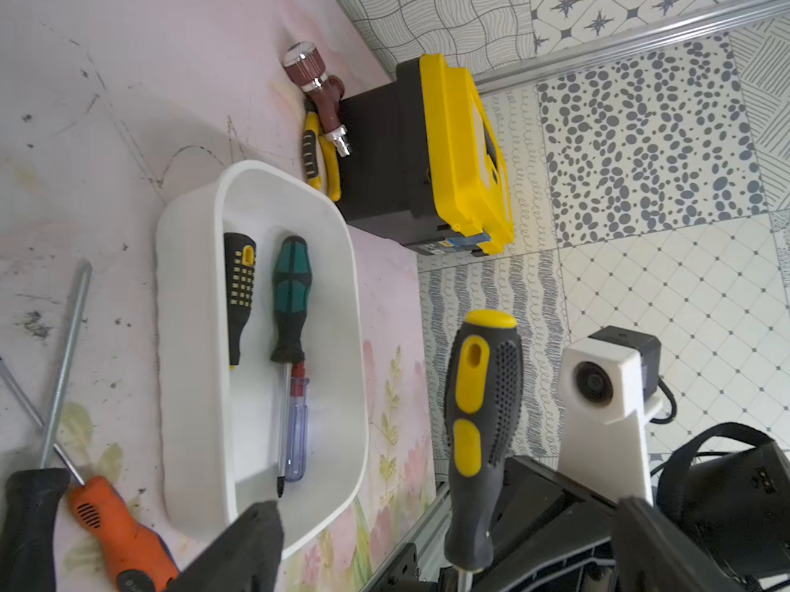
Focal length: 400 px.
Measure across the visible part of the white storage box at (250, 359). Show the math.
True size ≈ 16.2 cm
Edges: (159, 363), (361, 355)
Size in the image = √((361 - 159)² + (363 - 355)²) = 202 px
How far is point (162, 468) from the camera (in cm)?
25.5
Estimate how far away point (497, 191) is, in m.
0.602
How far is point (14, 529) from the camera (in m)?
0.175
